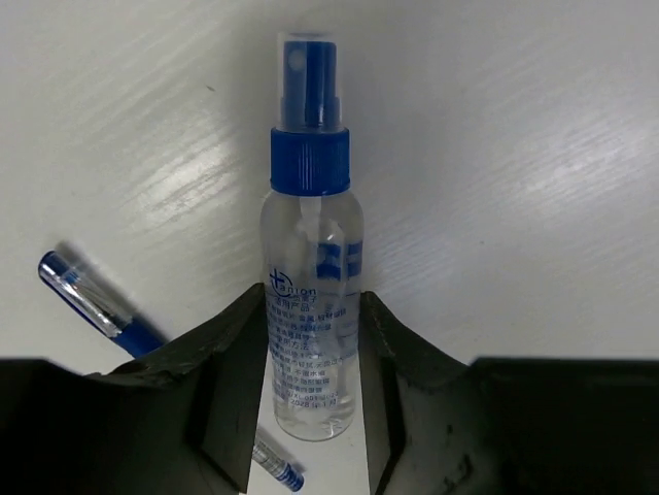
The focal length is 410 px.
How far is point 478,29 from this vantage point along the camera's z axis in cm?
11.6

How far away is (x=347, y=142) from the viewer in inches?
4.60

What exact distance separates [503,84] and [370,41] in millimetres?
43

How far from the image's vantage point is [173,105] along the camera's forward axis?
0.397ft

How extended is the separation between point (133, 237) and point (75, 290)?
0.03 metres

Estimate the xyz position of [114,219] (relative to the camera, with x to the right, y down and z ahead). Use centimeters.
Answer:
(-7.2, -1.1, 13.5)

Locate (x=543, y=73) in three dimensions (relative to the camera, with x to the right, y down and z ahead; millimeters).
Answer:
(65, -54, 122)

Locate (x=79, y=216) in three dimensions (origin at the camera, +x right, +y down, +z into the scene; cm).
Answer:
(-8.4, -1.2, 13.5)

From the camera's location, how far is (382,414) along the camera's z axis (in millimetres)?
76

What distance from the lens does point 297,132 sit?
0.359 feet

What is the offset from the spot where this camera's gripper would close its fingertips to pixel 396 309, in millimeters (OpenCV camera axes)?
(32, 6, 7)

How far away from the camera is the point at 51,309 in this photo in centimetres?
15.0

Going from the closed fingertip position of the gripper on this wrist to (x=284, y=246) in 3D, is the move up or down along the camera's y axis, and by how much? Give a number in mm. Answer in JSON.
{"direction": "up", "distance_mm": 18}

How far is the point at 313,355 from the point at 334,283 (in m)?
0.03

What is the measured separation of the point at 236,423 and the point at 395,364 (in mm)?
44

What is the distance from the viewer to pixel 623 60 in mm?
121

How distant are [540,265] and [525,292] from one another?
0.039ft

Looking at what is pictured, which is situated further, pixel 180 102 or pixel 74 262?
pixel 74 262

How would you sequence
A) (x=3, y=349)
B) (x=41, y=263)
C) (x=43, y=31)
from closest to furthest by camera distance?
1. (x=43, y=31)
2. (x=41, y=263)
3. (x=3, y=349)

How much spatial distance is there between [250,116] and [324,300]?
6.1 centimetres

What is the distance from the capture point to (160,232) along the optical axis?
0.454 feet

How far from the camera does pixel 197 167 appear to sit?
0.13 metres

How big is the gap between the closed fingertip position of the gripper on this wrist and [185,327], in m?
0.05

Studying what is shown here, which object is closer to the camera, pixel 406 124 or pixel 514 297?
pixel 406 124

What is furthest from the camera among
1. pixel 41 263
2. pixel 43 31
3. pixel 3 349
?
pixel 3 349

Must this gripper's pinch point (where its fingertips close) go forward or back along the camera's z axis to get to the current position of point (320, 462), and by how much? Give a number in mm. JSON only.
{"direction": "forward", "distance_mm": 44}
